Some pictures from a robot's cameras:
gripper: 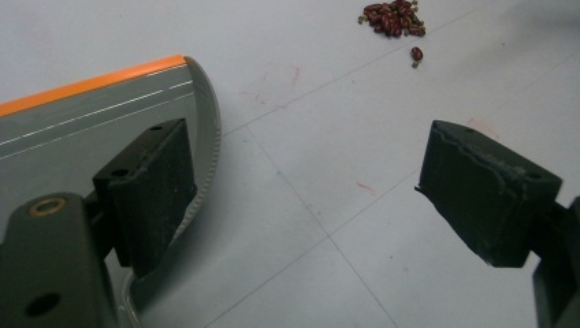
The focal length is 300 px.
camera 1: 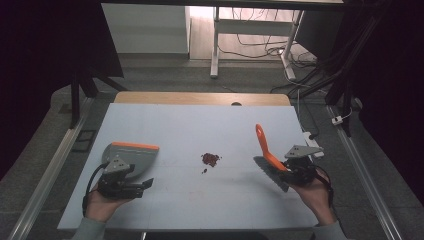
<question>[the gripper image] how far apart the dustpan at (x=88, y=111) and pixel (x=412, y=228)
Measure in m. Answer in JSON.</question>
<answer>{"answer_m": 0.219}</answer>
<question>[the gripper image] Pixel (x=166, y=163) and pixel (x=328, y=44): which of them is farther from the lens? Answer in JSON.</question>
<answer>{"answer": "pixel (x=328, y=44)"}</answer>
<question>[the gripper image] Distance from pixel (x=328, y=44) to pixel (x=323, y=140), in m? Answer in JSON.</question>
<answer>{"answer_m": 0.096}</answer>
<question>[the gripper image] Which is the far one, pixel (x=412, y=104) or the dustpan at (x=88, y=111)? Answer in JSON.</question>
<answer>{"answer": "pixel (x=412, y=104)"}</answer>
